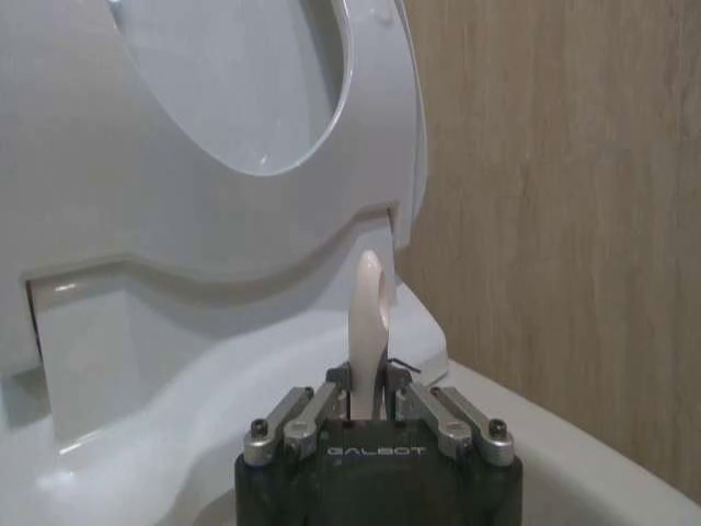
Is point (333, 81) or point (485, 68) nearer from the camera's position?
point (333, 81)

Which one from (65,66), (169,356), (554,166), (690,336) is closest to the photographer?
(65,66)

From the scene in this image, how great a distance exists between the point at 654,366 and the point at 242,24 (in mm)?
620

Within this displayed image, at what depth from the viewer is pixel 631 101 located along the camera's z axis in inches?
19.07

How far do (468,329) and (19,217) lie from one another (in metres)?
0.68

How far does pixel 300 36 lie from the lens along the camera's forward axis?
1.247 feet

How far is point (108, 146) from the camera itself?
21.4cm

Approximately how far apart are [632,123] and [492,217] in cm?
22.9

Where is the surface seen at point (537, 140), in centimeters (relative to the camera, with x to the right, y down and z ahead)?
(30.9, -15.4, 58.5)

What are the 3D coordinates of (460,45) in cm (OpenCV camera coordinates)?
(20.8, -31.2, 67.1)

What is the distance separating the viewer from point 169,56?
0.30 meters

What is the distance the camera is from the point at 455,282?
0.73 m

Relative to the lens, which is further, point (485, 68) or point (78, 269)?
point (485, 68)

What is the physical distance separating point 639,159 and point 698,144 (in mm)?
59

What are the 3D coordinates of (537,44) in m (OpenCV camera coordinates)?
(0.302, -0.268, 0.571)

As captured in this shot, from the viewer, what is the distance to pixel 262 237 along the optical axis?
0.28 m

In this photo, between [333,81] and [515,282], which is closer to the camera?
[333,81]

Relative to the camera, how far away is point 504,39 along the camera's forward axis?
0.61 m

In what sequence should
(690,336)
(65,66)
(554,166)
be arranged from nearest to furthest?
(65,66)
(690,336)
(554,166)

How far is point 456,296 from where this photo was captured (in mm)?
730

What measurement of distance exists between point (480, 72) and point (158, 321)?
0.62m

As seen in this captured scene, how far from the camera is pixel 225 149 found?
1.056 ft

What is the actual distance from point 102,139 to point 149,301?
0.08m
